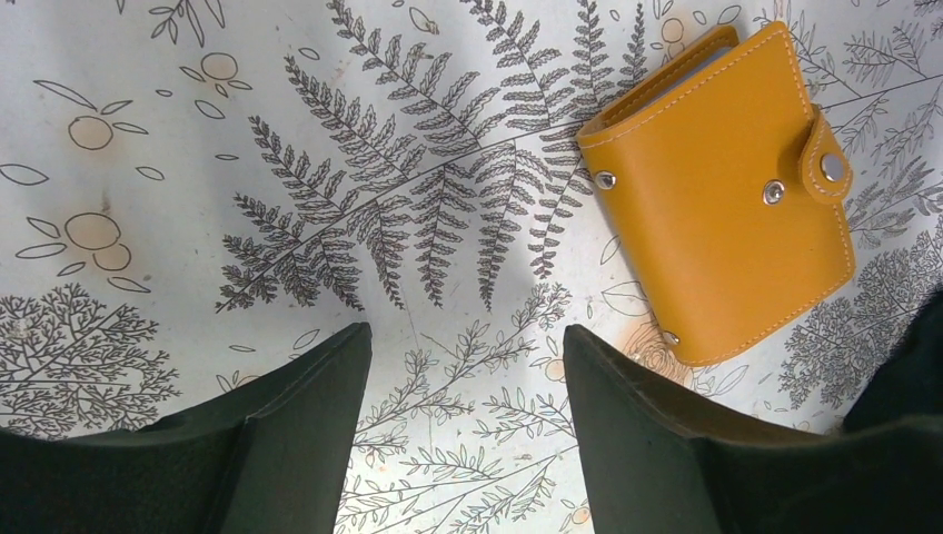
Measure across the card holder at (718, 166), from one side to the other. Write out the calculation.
Actual size ≈ 8.1 cm
Opposite edges: (622, 240), (835, 140)
Apparent size = √((835 − 622)² + (240 − 140)²) = 235 px
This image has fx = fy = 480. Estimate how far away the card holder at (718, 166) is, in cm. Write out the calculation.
Distance from the camera = focal length × actual size ÷ apparent size = 480 × 8.1 ÷ 235 = 16.5 cm
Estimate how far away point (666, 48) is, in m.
0.16
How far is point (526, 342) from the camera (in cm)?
17.4
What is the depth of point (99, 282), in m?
0.12
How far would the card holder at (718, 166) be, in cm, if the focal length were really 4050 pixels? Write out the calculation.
Distance from the camera = focal length × actual size ÷ apparent size = 4050 × 8.1 ÷ 235 = 139.6 cm
